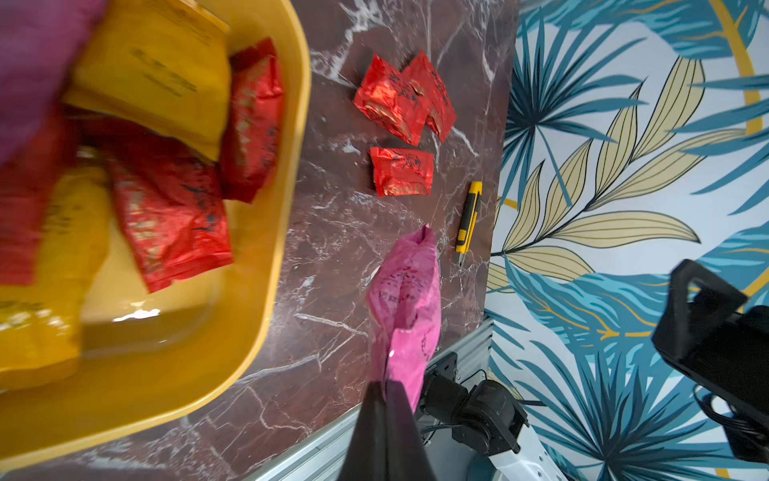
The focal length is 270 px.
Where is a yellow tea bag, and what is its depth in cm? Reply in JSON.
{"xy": [150, 72], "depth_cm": 12.7}
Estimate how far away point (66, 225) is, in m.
0.13
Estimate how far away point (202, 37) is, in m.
0.15
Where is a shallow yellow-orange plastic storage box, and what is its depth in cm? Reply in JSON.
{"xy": [169, 346], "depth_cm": 18.5}
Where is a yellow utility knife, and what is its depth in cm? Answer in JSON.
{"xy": [474, 194], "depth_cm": 50.9}
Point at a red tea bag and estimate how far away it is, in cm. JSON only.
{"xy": [401, 166], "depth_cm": 32.8}
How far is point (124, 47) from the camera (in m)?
0.12
